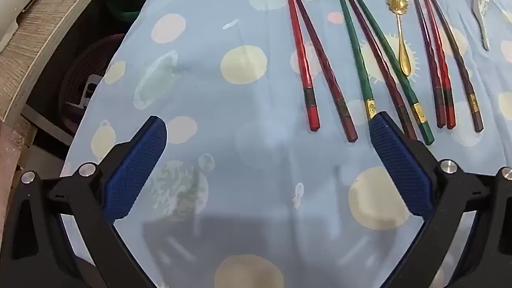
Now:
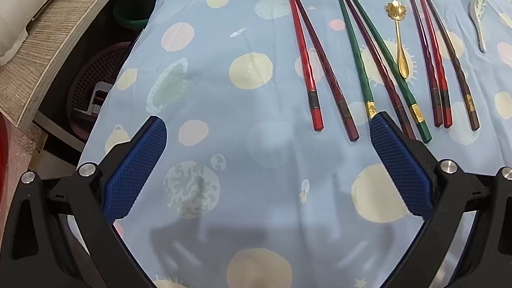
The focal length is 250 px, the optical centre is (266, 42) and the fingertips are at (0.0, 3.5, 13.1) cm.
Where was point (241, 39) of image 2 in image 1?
[233, 32]
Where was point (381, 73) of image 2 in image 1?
[382, 70]
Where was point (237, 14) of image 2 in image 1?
[230, 5]
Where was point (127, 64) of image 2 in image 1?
[116, 57]
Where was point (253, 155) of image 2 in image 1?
[242, 155]
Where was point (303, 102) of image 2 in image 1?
[298, 100]
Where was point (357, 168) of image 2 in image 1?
[354, 170]
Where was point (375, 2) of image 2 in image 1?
out of view
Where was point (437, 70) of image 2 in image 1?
[440, 68]
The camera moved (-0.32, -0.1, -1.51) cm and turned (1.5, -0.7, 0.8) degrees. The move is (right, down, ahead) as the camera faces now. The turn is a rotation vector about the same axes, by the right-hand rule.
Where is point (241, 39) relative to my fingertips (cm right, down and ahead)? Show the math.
Match in image 1: (233, 32)
Lens distortion: small
With the camera's turn undone = (233, 32) rotated by (-1.5, 0.7, -0.8) degrees = (236, 39)
Shift in x = 236 - 241 = -5 px, too small to triangulate
Depth ≈ 29.3 cm
Right of the camera = (x - centre x) × depth / focal length = (241 - 266) × 29.3 / 250 = -2.9 cm
Down from the camera = (y - centre y) × depth / focal length = (39 - 42) × 29.3 / 250 = -0.4 cm
From the fingertips = (right, down, depth) - fingertips = (-2.9, -0.4, 29.3) - (0.0, 3.5, 13.1) = (-2.9, -3.9, 16.2) cm
Between the fingers? no
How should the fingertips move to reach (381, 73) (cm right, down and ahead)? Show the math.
Match in image 1: (382, 70)
Lens distortion: small
With the camera's turn undone = (382, 70) rotated by (-1.5, 0.7, -0.8) degrees = (387, 75)
Shift in x = 387 - 381 = 6 px, too small to triangulate
Depth ≈ 23.5 cm
Right of the camera ≈ 11.8 cm
Down from the camera ≈ 3.2 cm
From the fingertips = (right, down, depth) - fingertips = (11.8, 3.2, 23.5) - (0.0, 3.5, 13.1) = (11.8, -0.3, 10.4) cm
Between the fingers? no
